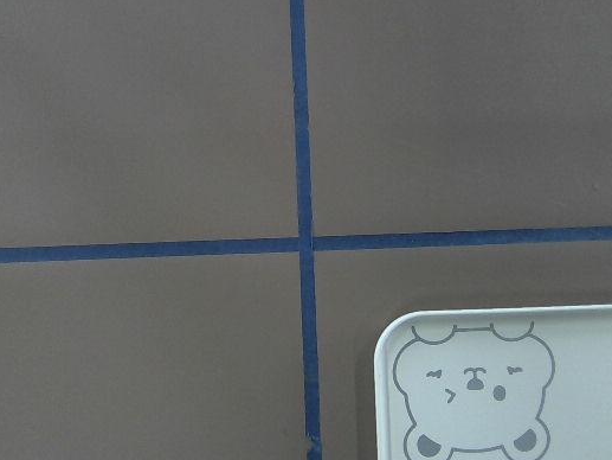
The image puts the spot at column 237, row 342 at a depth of 37.3 cm.
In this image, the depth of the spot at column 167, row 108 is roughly 37.3 cm.
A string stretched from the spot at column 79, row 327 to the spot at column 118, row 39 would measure 19.8 cm.
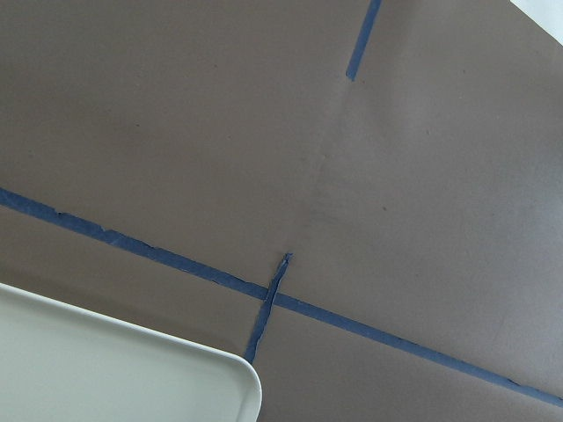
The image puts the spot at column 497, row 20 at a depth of 45.0 cm.
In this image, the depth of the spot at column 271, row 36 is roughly 34.2 cm.
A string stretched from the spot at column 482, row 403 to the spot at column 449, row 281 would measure 13.1 cm.
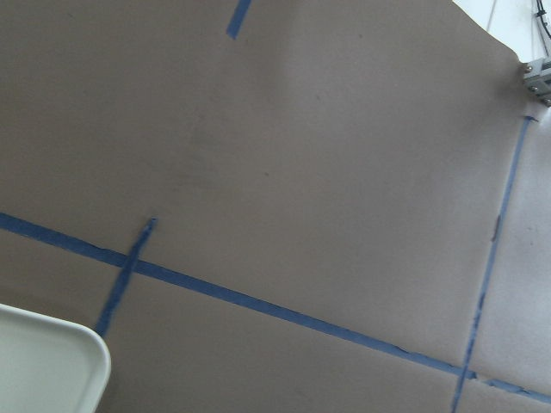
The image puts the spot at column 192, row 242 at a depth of 32.5 cm.
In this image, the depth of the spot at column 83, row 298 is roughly 28.8 cm.
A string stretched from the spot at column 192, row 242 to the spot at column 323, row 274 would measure 13.1 cm.
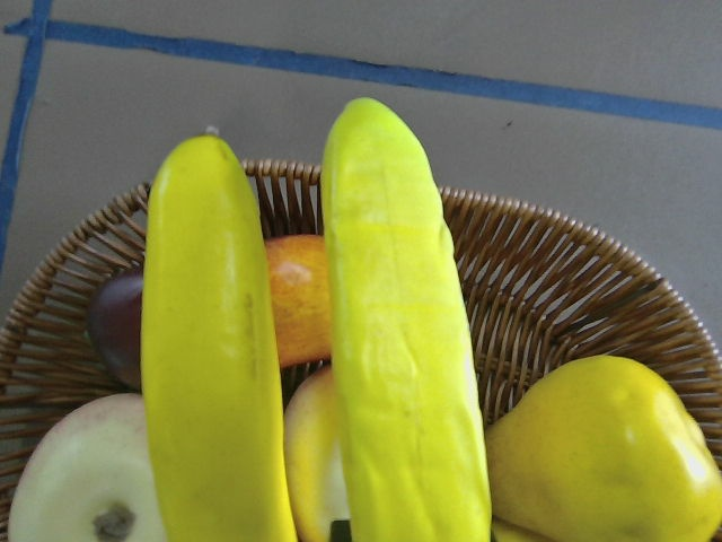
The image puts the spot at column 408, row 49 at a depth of 26.1 cm.
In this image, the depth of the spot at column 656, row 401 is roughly 18.3 cm.
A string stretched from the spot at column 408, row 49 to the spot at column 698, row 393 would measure 20.3 cm.
